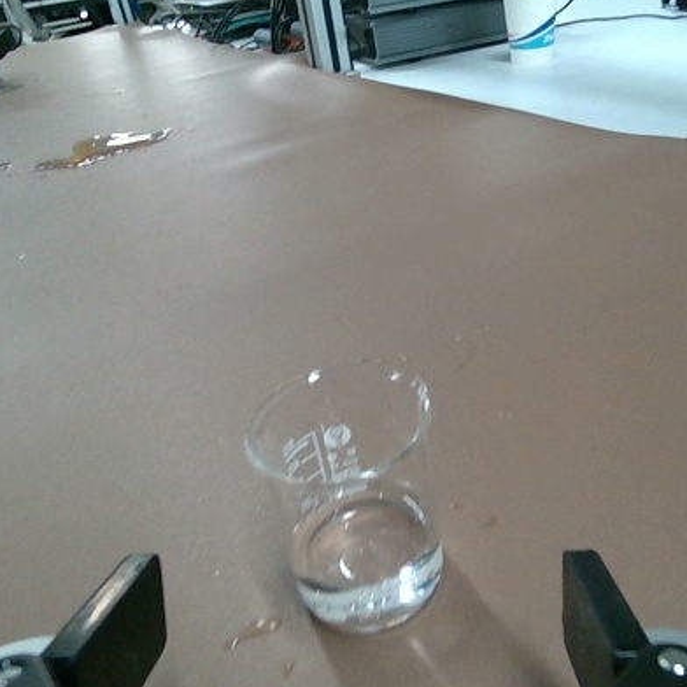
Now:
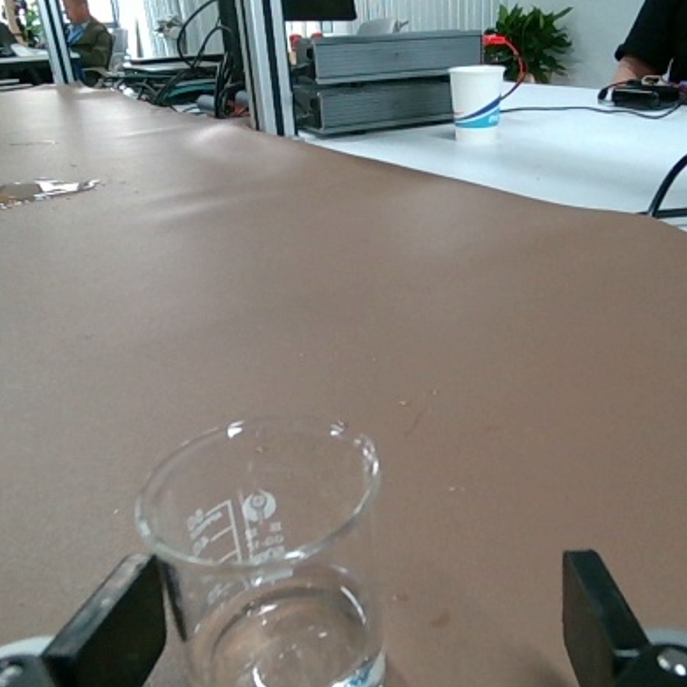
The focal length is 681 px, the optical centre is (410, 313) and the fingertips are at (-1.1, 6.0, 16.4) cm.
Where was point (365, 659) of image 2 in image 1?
[426, 552]
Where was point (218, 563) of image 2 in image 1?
[307, 481]
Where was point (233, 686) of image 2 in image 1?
[326, 572]
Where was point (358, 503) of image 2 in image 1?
[414, 434]
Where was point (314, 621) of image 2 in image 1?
[385, 524]
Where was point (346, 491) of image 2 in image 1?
[406, 422]
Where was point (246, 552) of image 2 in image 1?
[329, 472]
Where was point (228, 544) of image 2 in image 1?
[315, 465]
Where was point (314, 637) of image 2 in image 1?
[385, 536]
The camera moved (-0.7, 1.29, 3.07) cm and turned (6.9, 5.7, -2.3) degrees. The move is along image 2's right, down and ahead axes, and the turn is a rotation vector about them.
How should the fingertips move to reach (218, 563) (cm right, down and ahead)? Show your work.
Match in image 1: (307, 481)
Lens distortion: small
Corrected for the turn = (307, 481) rotated by (-6.9, -5.7, 2.3) degrees = (222, 570)
Parallax in y = 570 - 563 = 7 px, too small to triangulate
Estimated depth ≈ 14.9 cm
Right of the camera = (x - centre x) · depth / focal length = (218 - 410) · 14.9 / 681 = -4.2 cm
Down from the camera = (y - centre y) · depth / focal length = (563 - 313) · 14.9 / 681 = 5.5 cm
Offset = (right, down, depth) - fingertips = (-4.2, 5.5, 14.9) - (-1.1, 6.0, 16.4) = (-3.1, -0.5, -1.5) cm
Would closing now pinch that exact spot? maybe
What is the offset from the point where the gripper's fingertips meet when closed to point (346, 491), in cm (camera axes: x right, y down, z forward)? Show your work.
Match in image 1: (406, 422)
Lens distortion: small, but the shift is too small to rely on once the turn is undone
Estimated depth ≈ 20.3 cm
Right of the camera = (x - centre x) · depth / focal length = (346 - 410) · 20.3 / 681 = -1.9 cm
Down from the camera = (y - centre y) · depth / focal length = (491 - 313) · 20.3 / 681 = 5.3 cm
Offset = (right, down, depth) - fingertips = (-1.9, 5.3, 20.3) - (-1.1, 6.0, 16.4) = (-0.8, -0.7, 3.9) cm
Would closing now pinch that exact spot? no
